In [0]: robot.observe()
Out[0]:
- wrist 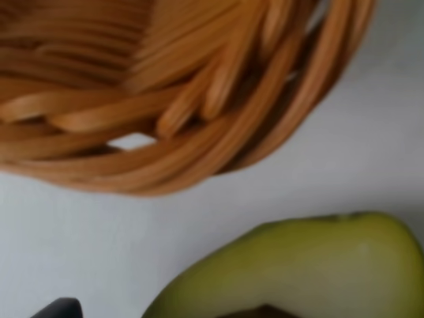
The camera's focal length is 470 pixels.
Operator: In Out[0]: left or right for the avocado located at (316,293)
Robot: right
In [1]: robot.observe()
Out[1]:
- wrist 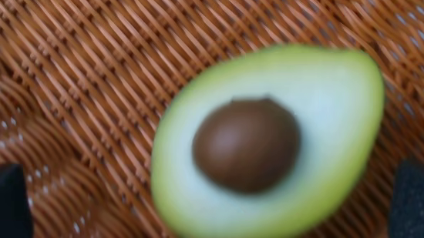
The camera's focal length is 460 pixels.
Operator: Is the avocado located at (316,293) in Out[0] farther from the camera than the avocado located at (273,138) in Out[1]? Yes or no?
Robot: no
